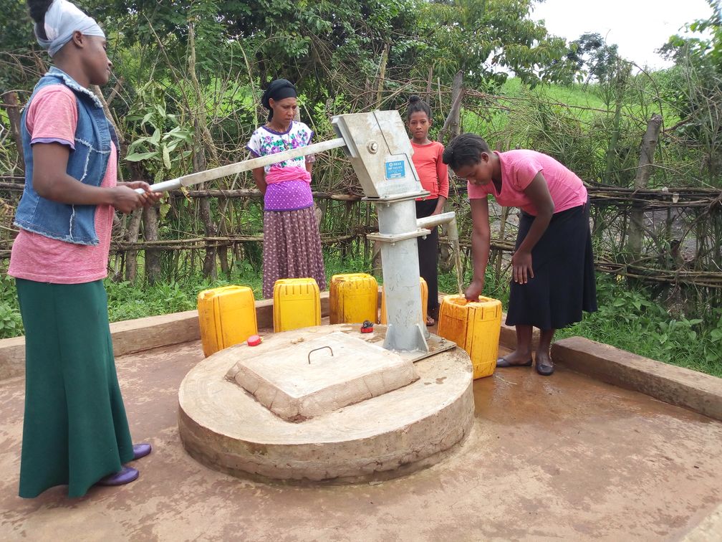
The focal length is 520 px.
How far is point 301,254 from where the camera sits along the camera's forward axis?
3.66 metres

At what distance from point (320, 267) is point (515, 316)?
4.76 feet

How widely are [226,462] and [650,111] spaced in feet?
12.8

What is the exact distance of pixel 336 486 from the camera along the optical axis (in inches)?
77.0

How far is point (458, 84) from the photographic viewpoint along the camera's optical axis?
4793 millimetres

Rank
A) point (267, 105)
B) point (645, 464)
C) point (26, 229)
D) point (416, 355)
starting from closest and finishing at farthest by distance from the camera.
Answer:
point (26, 229), point (645, 464), point (416, 355), point (267, 105)

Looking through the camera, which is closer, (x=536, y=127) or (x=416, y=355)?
(x=416, y=355)

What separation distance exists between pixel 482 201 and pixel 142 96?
12.0ft

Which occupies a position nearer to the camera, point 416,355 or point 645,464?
point 645,464

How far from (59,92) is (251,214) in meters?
3.67

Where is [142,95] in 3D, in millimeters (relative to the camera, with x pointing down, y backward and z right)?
(-1675, -4965, -2086)

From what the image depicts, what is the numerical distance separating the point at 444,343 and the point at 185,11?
6064 millimetres

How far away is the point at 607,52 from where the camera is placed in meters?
4.25

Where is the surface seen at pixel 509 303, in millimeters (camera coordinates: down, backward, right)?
(193, -3074, 880)

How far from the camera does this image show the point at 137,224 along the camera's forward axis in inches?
188

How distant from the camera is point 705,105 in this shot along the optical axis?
11.6 feet

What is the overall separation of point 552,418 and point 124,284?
379cm

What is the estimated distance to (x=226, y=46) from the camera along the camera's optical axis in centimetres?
659

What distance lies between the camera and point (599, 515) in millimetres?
1811

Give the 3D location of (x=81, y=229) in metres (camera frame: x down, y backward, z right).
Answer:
(-0.14, -1.73, -0.93)

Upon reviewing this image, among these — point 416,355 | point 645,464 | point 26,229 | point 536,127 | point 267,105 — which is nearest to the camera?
point 26,229

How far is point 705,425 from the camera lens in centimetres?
245

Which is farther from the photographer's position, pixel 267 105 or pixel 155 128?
pixel 155 128
